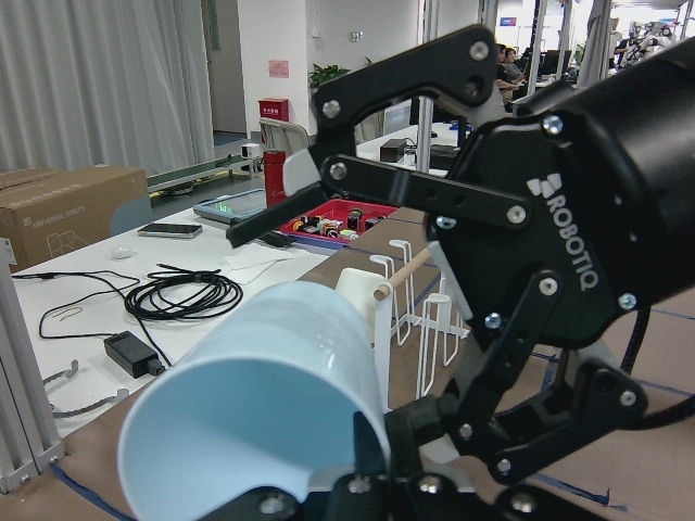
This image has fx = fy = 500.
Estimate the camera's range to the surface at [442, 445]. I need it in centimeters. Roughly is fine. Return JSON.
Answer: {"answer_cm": 18}
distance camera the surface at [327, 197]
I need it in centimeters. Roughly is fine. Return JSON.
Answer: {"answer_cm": 16}
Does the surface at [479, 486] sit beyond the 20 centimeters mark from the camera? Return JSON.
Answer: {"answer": true}
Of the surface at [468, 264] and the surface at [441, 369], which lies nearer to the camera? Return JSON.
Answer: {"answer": "surface at [468, 264]"}
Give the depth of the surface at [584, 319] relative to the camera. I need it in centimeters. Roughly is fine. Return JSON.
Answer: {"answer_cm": 17}
